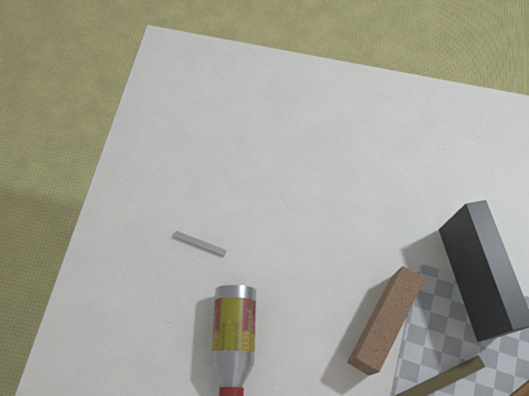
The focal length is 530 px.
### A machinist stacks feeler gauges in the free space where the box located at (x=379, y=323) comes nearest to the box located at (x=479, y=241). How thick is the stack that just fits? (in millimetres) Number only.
62

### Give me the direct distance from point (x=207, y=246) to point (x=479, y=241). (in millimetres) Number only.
346

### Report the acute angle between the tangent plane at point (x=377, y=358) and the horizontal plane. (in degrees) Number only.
0

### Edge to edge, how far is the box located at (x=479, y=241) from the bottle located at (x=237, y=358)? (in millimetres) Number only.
270

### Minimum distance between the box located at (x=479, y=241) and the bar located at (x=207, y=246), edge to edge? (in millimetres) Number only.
298

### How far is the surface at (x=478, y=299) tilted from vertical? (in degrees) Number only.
0

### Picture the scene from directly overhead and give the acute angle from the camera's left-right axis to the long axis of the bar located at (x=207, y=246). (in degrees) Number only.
21

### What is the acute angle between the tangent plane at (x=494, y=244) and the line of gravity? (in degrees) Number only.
90

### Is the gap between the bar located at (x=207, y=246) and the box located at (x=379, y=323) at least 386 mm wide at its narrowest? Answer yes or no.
No.

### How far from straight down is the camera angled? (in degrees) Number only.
23

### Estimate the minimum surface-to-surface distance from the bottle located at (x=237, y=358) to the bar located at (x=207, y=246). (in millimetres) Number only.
51

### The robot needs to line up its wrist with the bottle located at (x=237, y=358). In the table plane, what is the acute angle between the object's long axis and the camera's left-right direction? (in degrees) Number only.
89

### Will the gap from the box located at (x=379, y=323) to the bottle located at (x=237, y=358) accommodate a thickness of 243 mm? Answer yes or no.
No.

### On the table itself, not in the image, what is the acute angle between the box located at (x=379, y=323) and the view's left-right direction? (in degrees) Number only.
59

